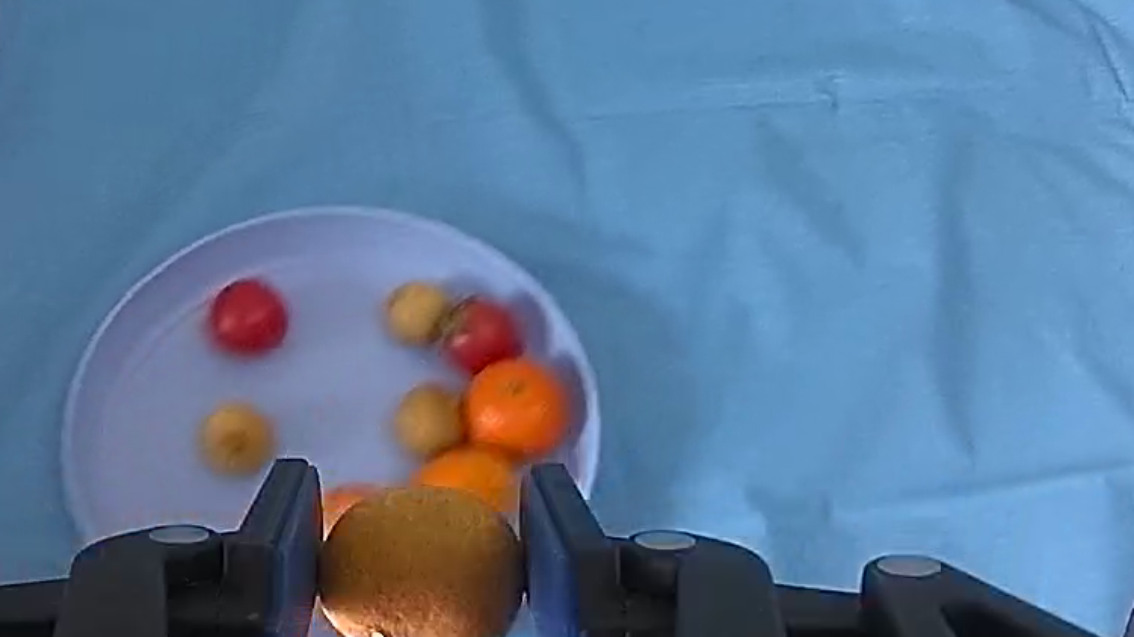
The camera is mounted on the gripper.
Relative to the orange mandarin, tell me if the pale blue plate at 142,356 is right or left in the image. left
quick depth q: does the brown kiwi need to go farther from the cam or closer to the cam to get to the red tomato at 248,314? farther
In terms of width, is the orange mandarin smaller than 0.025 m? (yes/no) no
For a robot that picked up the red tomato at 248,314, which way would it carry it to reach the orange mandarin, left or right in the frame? right
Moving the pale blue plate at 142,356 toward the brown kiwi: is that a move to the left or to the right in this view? right
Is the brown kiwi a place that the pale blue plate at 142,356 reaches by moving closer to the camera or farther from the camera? closer
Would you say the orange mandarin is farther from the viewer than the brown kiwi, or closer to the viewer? farther
